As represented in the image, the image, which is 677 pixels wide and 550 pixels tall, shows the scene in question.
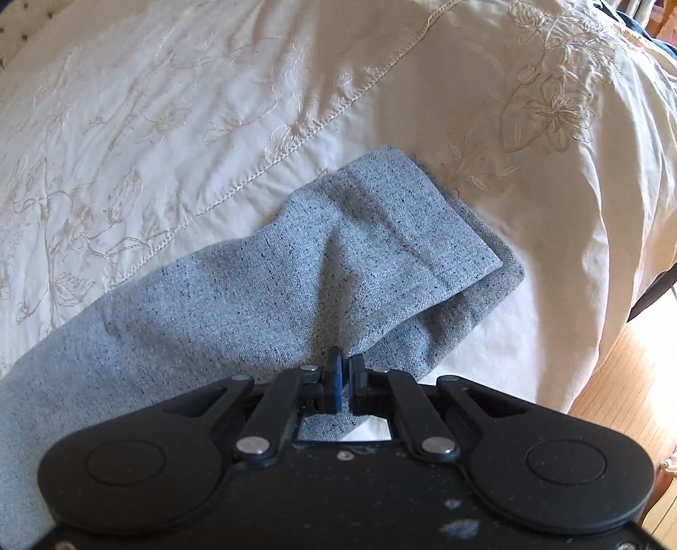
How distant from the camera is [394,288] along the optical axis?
168mm

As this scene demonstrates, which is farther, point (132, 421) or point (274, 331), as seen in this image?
point (274, 331)

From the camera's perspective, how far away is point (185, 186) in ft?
0.842

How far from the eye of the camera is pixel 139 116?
27.9 centimetres

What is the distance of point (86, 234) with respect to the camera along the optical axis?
0.233 m

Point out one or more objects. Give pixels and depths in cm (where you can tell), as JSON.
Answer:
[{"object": "wooden floor", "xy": [625, 381]}, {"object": "pants", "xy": [296, 271], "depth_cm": 18.4}]

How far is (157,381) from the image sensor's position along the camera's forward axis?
160 millimetres

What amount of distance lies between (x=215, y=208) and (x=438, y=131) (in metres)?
0.209

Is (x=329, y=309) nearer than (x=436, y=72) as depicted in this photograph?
Yes

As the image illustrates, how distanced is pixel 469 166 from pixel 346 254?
14.2 centimetres

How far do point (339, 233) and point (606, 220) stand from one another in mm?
227

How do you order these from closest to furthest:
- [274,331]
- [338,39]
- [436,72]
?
1. [274,331]
2. [436,72]
3. [338,39]

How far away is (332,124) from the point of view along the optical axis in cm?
26.5

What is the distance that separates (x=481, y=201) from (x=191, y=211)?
25.0 centimetres

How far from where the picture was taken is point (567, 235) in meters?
0.207

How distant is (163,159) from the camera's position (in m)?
0.266

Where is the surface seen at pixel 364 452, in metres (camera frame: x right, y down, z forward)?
(0.003, 0.034, 0.057)

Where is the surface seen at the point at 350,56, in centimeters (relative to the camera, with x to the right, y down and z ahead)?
(0.3, -24.9, 27.7)
